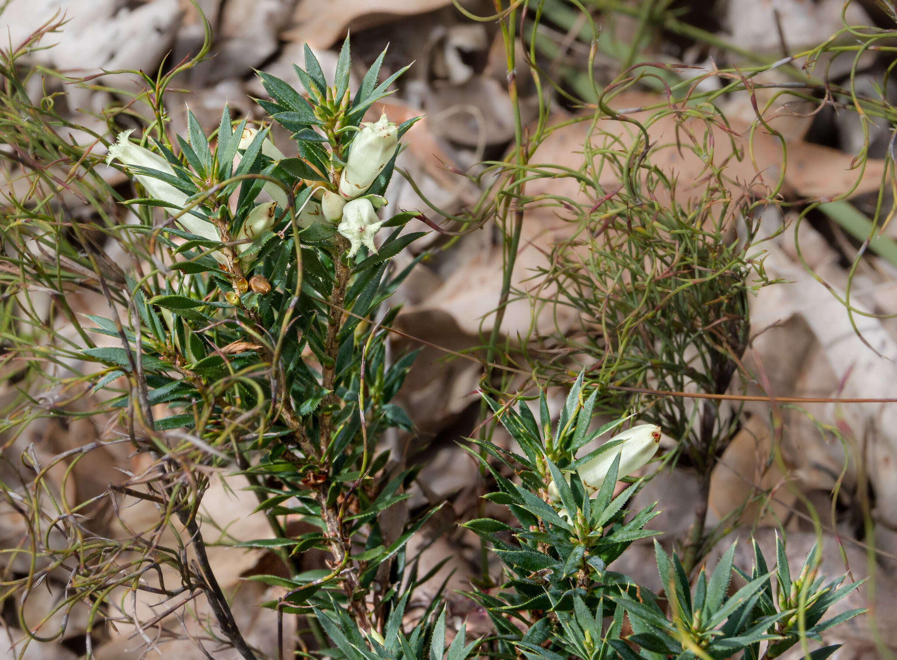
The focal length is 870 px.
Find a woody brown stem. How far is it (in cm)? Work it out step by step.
Position in the image: (333, 338)
Endpoints: (323, 453), (341, 236)
Apparent span = √((341 - 323)² + (453 - 236)²) = 218 px
Physical span ≈ 3.6 cm
Distance from the camera = focal length · physical span / apparent span = 870 · 3.6 / 218 = 14.4 cm
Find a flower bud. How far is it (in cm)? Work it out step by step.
Position in the image: (160, 185)
Endpoints: (117, 137), (224, 261)
Apparent span = √((224 - 117)² + (261 - 137)²) = 164 px
Physical span ≈ 2.5 cm
Distance from the camera = focal length · physical span / apparent span = 870 · 2.5 / 164 = 13.3 cm
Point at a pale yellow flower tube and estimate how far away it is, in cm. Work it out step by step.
Position in the image: (628, 454)
Endpoints: (552, 499), (659, 431)
Apparent span = √((659 - 552)² + (499 - 431)²) = 127 px
Physical span ≈ 2.0 cm
Distance from the camera = focal length · physical span / apparent span = 870 · 2.0 / 127 = 13.7 cm
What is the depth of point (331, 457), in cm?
14.8
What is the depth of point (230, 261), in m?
0.131
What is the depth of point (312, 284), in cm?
13.9
